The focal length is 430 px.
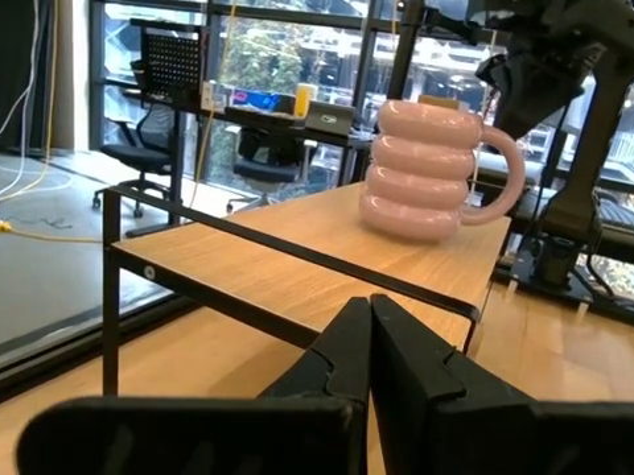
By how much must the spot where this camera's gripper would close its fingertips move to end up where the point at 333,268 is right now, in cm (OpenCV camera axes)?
(-0.4, -0.2, 13.8)

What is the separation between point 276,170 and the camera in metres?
2.673

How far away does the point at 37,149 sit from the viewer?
3286 millimetres

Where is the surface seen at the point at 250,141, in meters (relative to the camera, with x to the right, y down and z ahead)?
(-0.420, -0.606, 2.734)

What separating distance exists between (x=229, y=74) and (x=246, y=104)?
145.6 centimetres

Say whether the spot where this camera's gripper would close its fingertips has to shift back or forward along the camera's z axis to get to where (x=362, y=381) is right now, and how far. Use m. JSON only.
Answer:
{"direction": "back", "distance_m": 0.046}

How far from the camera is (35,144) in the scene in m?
3.274

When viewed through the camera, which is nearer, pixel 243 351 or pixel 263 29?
pixel 243 351

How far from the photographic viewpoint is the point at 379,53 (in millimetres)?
2970

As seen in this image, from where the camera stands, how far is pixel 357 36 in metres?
2.958

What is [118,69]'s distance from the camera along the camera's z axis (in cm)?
339.0

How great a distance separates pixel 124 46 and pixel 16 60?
0.722 metres

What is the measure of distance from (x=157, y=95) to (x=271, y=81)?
1364 mm

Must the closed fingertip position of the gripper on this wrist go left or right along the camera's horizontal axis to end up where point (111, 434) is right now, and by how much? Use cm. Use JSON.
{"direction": "left", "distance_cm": 3.0}

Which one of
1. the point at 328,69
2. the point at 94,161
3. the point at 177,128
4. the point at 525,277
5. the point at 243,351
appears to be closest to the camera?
the point at 243,351

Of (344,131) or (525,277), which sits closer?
(525,277)

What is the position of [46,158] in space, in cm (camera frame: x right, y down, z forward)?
(-206.8, -60.1, 332.3)

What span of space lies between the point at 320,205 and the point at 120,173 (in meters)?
3.330

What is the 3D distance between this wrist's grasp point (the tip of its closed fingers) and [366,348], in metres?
0.035

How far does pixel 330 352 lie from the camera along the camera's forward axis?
7.2cm

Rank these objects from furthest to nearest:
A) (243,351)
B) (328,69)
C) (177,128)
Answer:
(328,69)
(177,128)
(243,351)

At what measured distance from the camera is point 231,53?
3271 millimetres

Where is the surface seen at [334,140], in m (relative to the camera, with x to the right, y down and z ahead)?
(0.075, -0.400, 1.771)

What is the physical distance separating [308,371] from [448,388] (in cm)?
2.1

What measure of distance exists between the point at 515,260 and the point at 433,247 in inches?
19.04

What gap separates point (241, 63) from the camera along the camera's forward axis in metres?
3.273
